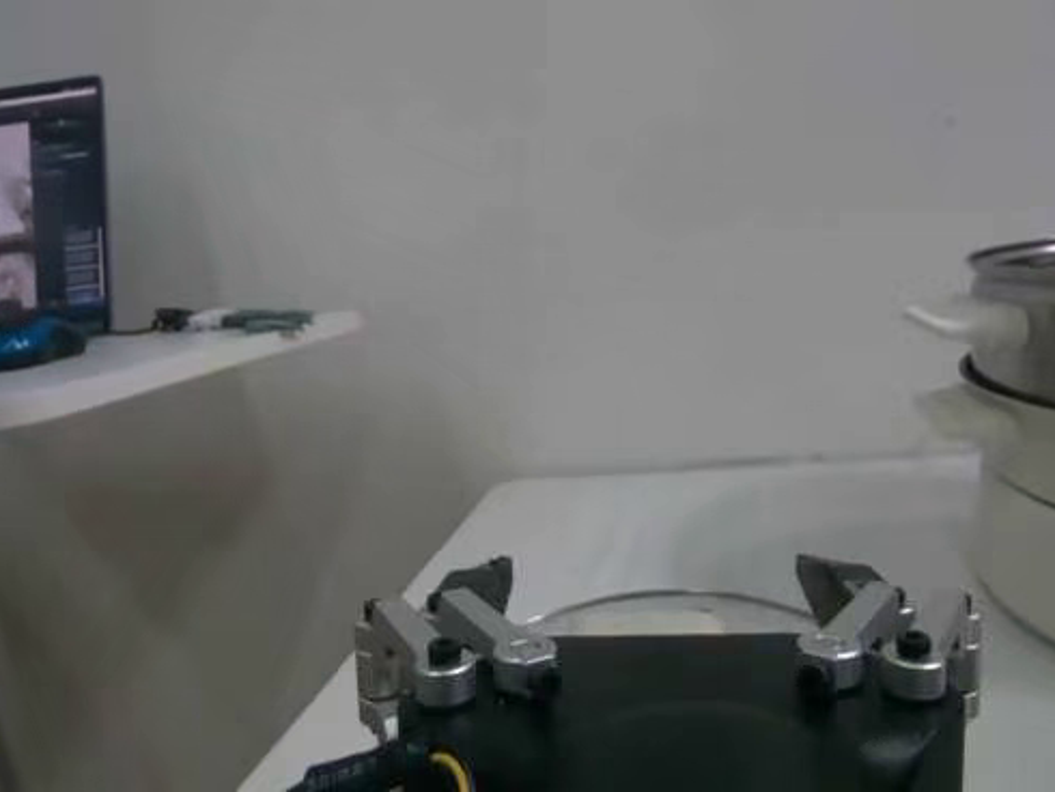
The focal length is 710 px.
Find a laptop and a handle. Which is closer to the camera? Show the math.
Laptop: at (13, 138), depth ≈ 69.0 cm
Handle: at (985, 323), depth ≈ 38.2 cm
Comparison: 38.2 < 69.0
Closer to the camera: handle
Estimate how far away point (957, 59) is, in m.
0.64
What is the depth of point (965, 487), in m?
0.64
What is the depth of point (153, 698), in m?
0.97
